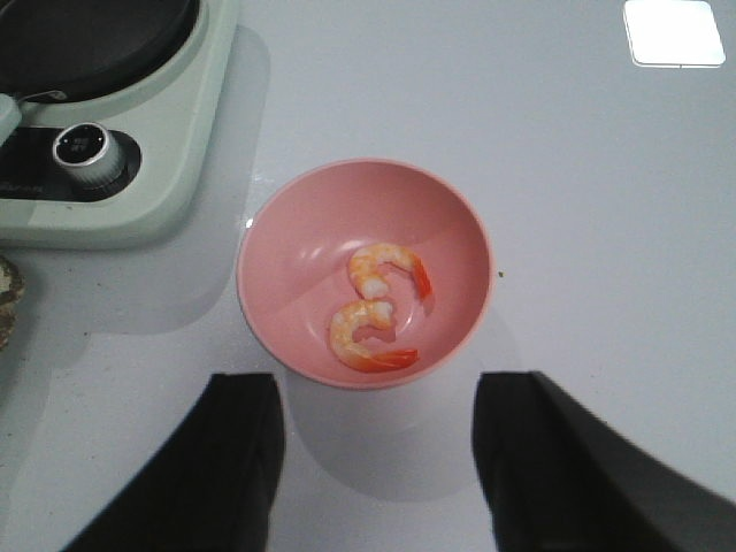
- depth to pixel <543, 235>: 14.4 inches
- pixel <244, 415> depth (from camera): 3.5 inches
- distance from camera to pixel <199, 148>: 13.9 inches
